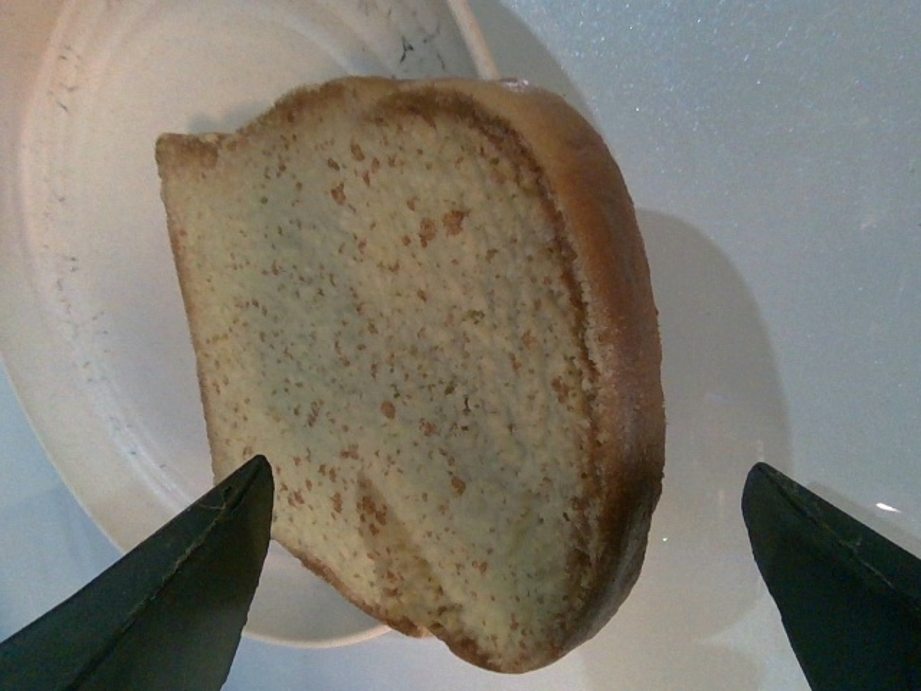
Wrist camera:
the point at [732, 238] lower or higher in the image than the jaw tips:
higher
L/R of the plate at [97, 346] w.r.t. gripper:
left
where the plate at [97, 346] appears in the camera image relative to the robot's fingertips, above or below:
above
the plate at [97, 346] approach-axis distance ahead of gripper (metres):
0.113
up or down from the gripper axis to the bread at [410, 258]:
up
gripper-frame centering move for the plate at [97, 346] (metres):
left 0.147 and down 0.037
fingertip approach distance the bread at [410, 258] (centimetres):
1.6
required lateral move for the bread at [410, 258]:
left
